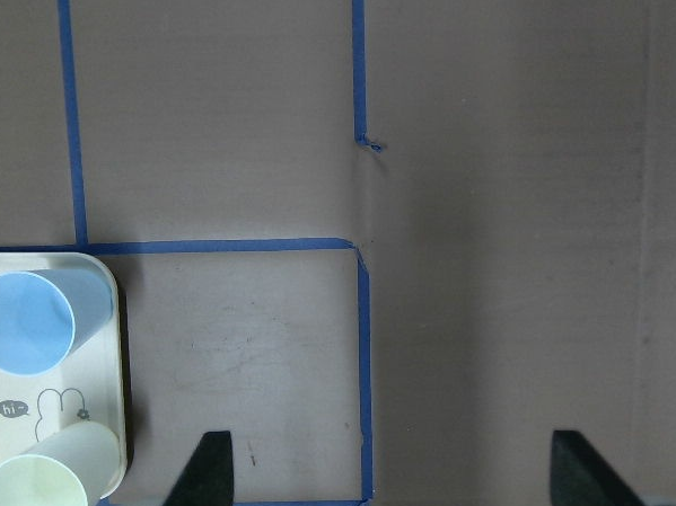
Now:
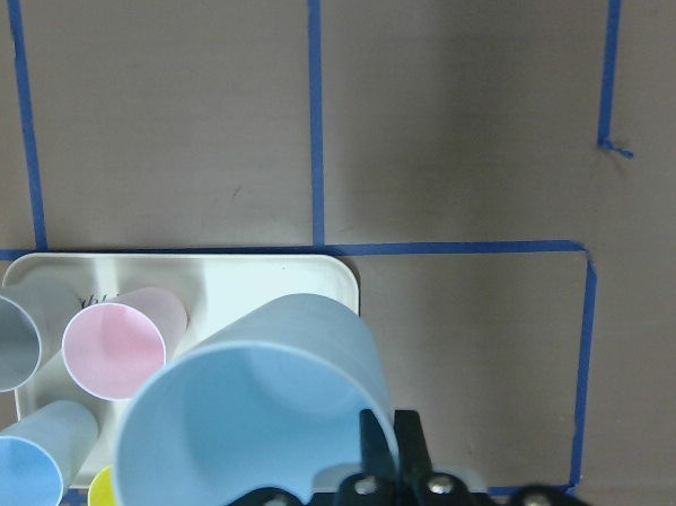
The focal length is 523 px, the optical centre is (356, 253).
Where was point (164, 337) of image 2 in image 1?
out of view
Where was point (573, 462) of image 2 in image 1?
[364, 474]
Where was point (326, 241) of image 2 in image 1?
[90, 240]
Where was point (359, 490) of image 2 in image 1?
on the gripper
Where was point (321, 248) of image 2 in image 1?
[83, 247]
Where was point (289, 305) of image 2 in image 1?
out of view
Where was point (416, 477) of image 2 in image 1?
on the gripper
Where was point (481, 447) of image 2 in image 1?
[265, 458]
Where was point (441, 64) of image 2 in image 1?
[196, 65]
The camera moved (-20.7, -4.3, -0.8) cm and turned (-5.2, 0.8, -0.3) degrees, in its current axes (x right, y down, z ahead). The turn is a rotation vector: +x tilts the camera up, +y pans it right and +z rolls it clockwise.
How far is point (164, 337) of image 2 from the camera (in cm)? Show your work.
Same point in image 1: out of view, so can't triangulate
Depth by eye ≈ 38.7 cm
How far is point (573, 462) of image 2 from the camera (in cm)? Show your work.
Same point in image 1: (364, 474)
Lens distortion: small
With the camera's turn undone = (364, 474) rotated by (5.2, -0.8, 0.3) degrees = (356, 420)
Parallax in x = 356 - 573 = -217 px
Pixels from centre = 356 - 356 = 0 px
Depth = (focal length * move right - pixels from centre * move ahead) / parallax = (523 * (-20.7) - 0 * (-0.8)) / (-217) = (-10826.1 - 0) / (-217) = -10826.1 / (-217) = 49.9 cm
